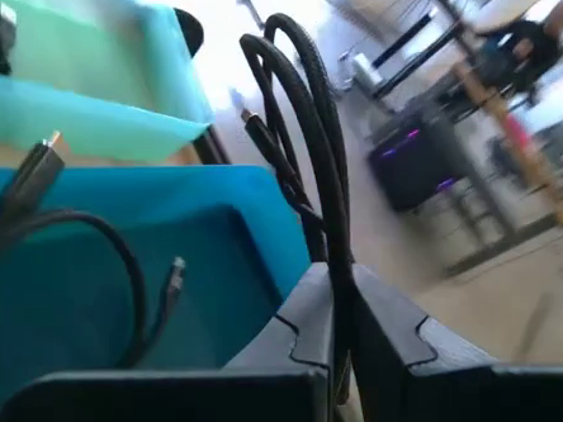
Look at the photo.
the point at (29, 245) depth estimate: 0.9 ft
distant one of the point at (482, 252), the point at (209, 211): The point at (482, 252)
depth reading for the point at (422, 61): 10.6 ft
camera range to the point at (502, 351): 8.7 ft
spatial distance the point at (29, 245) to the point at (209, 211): 0.5 ft
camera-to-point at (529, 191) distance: 8.8 ft
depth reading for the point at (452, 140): 8.4 ft
